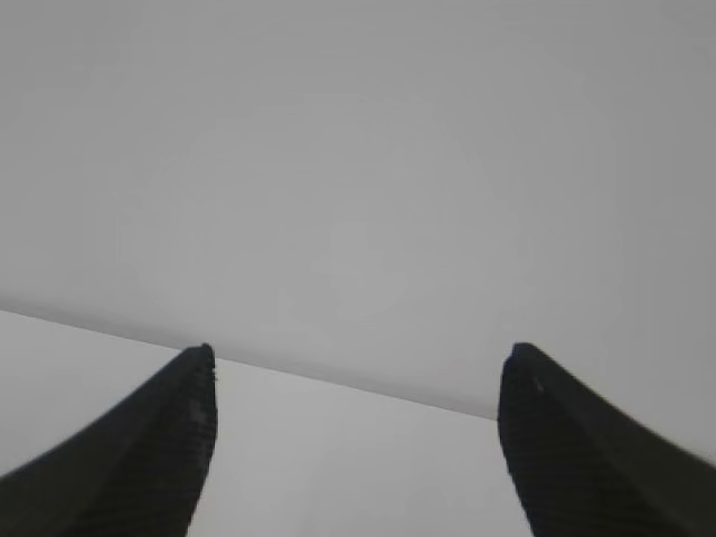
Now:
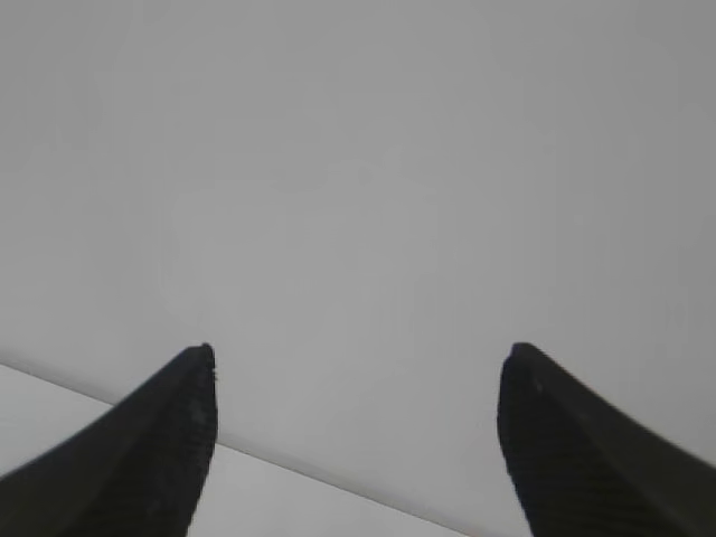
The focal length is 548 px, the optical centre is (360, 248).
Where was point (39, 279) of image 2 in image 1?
[19, 180]
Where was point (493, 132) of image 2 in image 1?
out of view
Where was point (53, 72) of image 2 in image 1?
out of view
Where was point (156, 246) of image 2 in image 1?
[151, 96]
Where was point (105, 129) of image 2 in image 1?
out of view
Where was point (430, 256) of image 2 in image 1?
[524, 16]
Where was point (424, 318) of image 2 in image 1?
[522, 120]
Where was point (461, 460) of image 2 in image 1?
[587, 330]
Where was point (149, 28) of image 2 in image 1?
out of view
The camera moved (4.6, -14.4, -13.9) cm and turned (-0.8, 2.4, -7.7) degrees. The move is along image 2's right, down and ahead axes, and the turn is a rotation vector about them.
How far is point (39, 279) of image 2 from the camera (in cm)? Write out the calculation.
Match in image 1: (19, 180)
Lens distortion: small
With the camera's turn undone = (19, 180) rotated by (0.8, -2.4, 7.7) degrees = (-1, 122)
Parallax in y = 122 − 279 = -157 px
Pixels from centre = 122 − 248 = -126 px
Depth = (focal length × move down − pixels from centre × move ahead) / parallax = (548 × (-14.4) − (-126) × (-13.9)) / (-157) = (-7891.2 − 1751.4) / (-157) = -9642.6 / (-157) = 61.4 cm
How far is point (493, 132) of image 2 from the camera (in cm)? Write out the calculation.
Match in image 1: out of view, so can't triangulate
Depth by eye ≈ 43.5 cm
